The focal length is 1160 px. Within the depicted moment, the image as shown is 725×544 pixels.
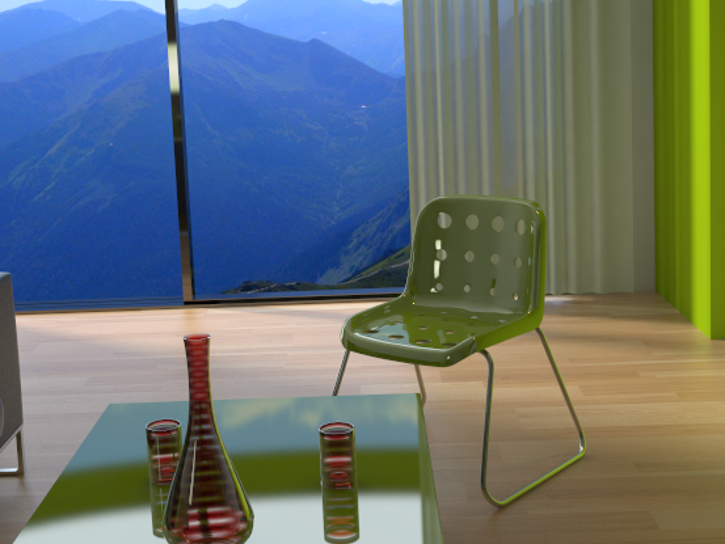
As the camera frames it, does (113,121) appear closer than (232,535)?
No

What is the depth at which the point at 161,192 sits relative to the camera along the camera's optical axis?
457 inches

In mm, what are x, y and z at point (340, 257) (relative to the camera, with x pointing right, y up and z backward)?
(-229, 150, -11864)

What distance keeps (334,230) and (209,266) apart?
4.38 feet

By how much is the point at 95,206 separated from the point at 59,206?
345mm

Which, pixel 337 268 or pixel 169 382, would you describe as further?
pixel 337 268

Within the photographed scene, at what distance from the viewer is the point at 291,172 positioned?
38.3 ft

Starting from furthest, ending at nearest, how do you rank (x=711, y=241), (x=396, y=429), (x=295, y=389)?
(x=711, y=241) → (x=295, y=389) → (x=396, y=429)

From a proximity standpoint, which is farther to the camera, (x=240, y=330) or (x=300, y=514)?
(x=240, y=330)

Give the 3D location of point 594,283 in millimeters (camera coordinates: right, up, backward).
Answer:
(1075, -52, -5450)

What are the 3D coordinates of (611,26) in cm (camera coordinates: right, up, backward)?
(112, 110, -521)

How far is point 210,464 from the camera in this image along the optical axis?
2.09m

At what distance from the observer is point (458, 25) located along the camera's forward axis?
520 cm

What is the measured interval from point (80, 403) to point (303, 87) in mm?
7694

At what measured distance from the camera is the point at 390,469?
8.25 ft

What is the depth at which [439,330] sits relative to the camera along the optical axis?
3.39m

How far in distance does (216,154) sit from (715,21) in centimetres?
770

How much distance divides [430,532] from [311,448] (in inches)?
20.5

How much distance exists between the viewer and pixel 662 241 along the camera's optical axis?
5377 mm

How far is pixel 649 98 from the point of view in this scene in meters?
5.39

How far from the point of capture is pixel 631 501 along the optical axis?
3.18 meters

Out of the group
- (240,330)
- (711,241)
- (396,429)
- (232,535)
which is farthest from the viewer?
(240,330)

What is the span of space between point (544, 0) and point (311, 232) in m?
6.81
